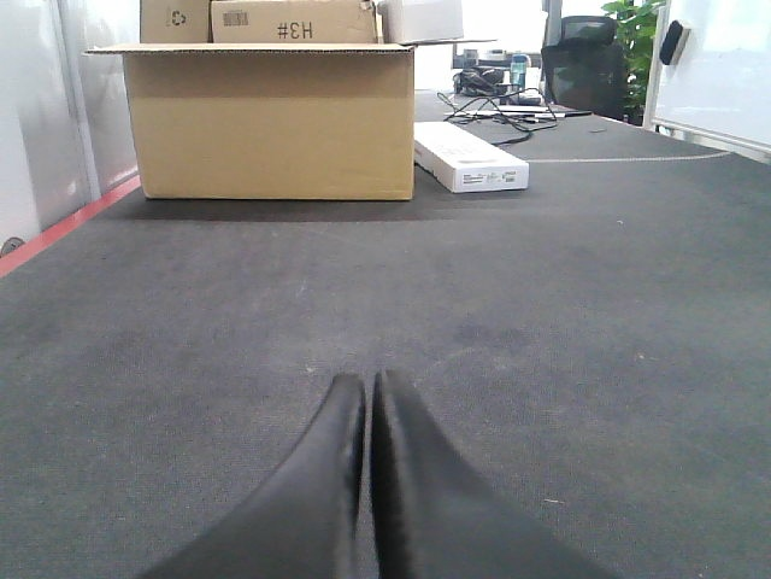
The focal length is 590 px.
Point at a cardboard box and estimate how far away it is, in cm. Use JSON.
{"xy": [236, 121], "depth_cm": 94.4}
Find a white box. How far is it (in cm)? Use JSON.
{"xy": [411, 21], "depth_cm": 83.6}
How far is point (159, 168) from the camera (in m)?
0.98
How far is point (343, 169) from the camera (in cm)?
97.5
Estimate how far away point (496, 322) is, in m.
0.57
